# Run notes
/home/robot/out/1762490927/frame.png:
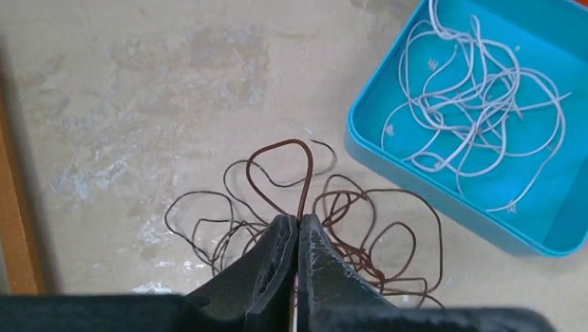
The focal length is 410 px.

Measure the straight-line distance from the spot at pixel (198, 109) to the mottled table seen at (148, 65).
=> 2.5 in
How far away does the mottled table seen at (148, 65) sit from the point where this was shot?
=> 14.8 in
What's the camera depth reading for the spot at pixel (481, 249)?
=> 12.7 in
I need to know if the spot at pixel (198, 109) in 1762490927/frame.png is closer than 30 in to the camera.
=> yes
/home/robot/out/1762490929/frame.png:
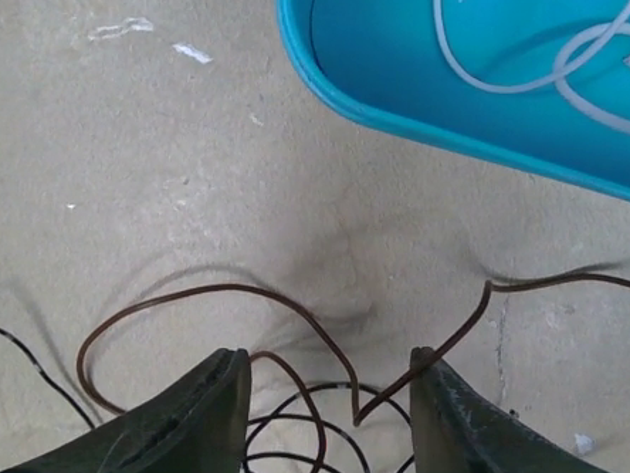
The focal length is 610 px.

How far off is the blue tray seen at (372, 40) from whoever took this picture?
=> 6.0 in
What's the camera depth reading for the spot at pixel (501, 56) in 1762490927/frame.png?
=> 13.7 in
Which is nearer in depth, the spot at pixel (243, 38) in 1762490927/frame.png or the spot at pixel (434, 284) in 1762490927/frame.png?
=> the spot at pixel (434, 284) in 1762490927/frame.png
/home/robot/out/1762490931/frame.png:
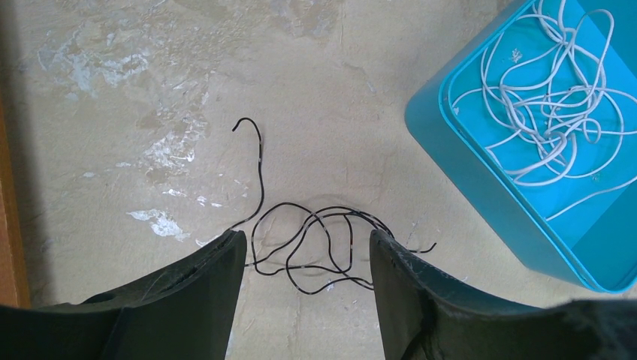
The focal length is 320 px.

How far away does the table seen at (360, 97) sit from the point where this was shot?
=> 9.5 in
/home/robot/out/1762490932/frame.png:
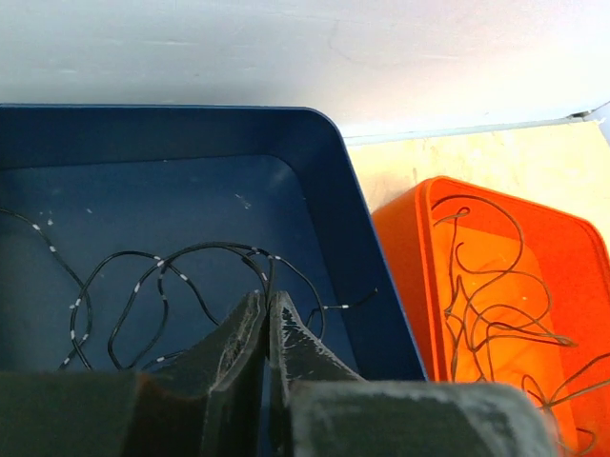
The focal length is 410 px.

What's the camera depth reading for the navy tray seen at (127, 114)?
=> 7.1 in
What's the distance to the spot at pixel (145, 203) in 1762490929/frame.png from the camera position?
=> 6.8 in
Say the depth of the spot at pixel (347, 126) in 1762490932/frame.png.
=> 12.2 in
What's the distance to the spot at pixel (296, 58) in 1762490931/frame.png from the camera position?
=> 9.3 in
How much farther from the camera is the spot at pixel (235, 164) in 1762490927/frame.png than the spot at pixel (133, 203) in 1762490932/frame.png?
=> 5.2 in
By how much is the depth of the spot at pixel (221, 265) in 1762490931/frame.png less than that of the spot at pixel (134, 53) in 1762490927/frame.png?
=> 10.6 in
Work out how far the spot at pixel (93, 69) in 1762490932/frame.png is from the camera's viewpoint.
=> 6.4 in
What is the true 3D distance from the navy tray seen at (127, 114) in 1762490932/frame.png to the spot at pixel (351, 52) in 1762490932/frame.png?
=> 4.7 in
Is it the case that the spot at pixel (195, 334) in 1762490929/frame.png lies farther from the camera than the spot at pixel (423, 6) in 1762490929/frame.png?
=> yes
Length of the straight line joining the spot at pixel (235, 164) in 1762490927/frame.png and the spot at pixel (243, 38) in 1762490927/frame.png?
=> 4.6 in
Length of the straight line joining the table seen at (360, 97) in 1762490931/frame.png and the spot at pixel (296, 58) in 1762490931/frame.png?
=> 2.2 in
